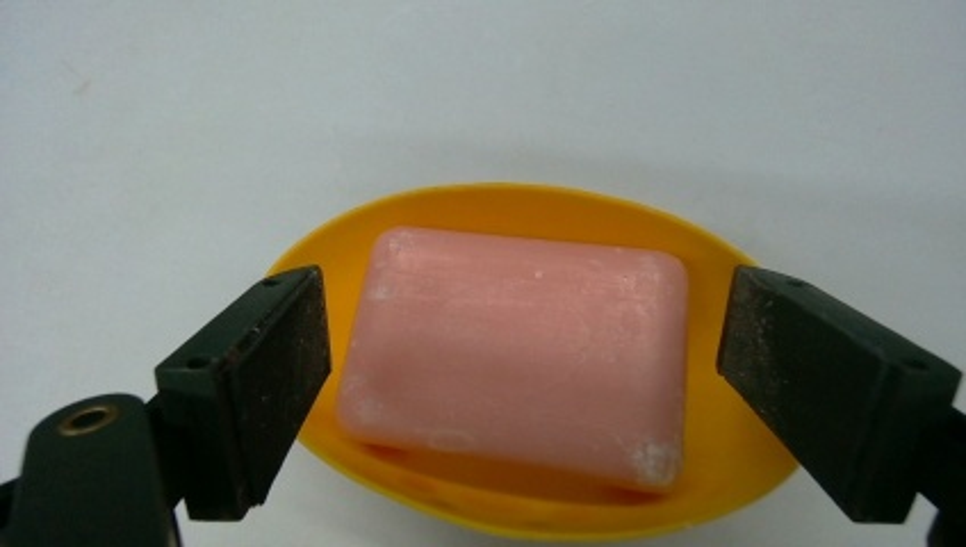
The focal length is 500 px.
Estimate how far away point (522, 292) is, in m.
0.111
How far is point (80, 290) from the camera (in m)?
0.198
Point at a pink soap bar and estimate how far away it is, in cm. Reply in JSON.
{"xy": [513, 358], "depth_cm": 10.6}
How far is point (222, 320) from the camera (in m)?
0.075
